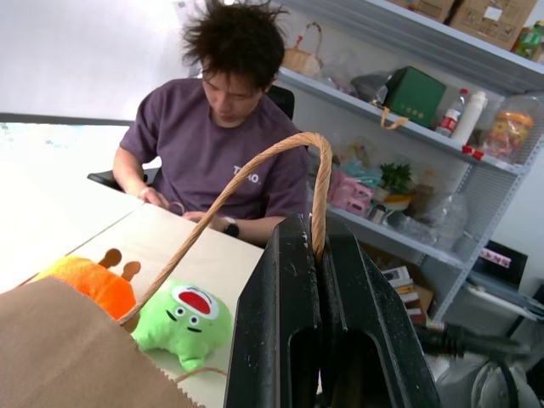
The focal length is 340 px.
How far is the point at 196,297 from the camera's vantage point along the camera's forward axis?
35.6 centimetres

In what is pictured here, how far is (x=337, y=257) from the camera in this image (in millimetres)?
71

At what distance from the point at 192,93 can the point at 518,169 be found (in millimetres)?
1348

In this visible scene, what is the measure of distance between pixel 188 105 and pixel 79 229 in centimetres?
51.1

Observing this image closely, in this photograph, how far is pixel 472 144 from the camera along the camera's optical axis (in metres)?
1.52

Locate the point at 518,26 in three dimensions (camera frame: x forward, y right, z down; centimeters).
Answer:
(130.4, 95.7, -69.2)

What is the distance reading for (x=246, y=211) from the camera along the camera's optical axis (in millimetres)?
985

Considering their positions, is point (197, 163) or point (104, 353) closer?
point (104, 353)

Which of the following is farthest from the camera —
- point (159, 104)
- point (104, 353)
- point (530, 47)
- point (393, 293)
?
point (530, 47)

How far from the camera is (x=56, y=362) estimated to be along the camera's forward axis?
0.10 meters

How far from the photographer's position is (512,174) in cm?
144.2

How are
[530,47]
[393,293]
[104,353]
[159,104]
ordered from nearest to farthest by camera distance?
[393,293]
[104,353]
[159,104]
[530,47]

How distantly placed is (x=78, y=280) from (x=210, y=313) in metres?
0.13

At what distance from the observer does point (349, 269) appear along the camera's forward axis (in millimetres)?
68

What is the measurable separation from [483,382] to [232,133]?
0.78 meters

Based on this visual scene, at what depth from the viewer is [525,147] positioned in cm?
141.3

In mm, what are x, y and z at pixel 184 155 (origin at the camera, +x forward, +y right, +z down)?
(928, -246, -134)

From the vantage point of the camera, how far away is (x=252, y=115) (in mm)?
924

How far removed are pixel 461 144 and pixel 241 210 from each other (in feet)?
3.36

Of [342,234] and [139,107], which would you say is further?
[139,107]

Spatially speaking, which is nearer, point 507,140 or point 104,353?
point 104,353

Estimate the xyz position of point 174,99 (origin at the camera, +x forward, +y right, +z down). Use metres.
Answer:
(0.915, -0.271, -0.286)

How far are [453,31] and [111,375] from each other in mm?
1543
